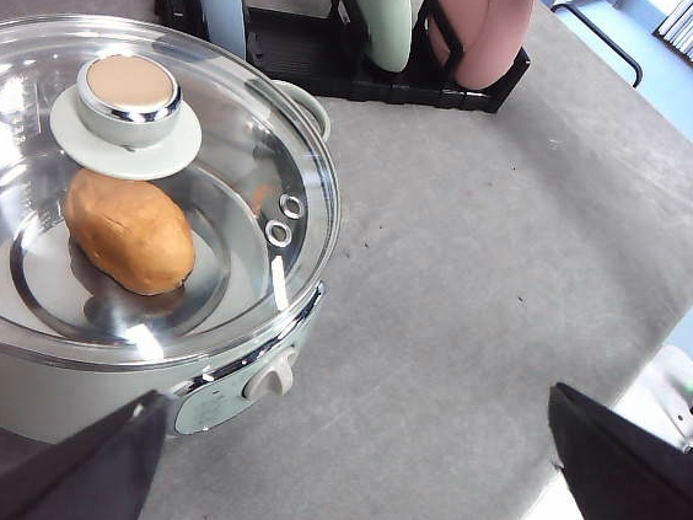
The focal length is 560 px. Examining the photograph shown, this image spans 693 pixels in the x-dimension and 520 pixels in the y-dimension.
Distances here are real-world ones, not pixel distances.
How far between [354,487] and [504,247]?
0.306m

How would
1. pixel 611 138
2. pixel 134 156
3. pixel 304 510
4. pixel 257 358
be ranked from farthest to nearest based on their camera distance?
pixel 611 138 > pixel 304 510 > pixel 257 358 > pixel 134 156

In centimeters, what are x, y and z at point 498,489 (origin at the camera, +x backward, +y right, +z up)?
(-43.2, 11.9, -18.0)

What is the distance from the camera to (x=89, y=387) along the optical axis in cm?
26.5

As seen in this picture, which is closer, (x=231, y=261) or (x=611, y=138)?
(x=231, y=261)

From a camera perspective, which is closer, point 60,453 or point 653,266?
point 60,453

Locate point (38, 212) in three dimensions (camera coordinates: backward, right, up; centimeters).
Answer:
(-38.7, -20.7, 3.2)

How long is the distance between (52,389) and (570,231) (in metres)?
0.553

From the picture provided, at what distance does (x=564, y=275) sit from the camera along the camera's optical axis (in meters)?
0.594

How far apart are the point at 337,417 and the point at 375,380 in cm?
4.6

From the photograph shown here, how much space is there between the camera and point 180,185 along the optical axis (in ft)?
1.437

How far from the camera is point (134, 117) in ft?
0.871

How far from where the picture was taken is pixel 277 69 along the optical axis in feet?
2.003

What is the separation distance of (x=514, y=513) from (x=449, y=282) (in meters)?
0.208

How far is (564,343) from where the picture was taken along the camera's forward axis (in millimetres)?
540

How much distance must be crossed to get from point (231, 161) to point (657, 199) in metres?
0.591

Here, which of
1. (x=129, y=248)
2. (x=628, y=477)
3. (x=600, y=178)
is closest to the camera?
(x=628, y=477)

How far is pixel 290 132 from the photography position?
0.386 m

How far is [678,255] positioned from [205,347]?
0.633 m

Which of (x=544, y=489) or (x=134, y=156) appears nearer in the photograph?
(x=134, y=156)

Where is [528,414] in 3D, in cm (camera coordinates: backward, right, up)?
(-48.0, 15.9, -13.5)

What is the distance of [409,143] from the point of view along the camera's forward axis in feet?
2.081

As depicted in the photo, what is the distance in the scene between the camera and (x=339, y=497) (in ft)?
1.281
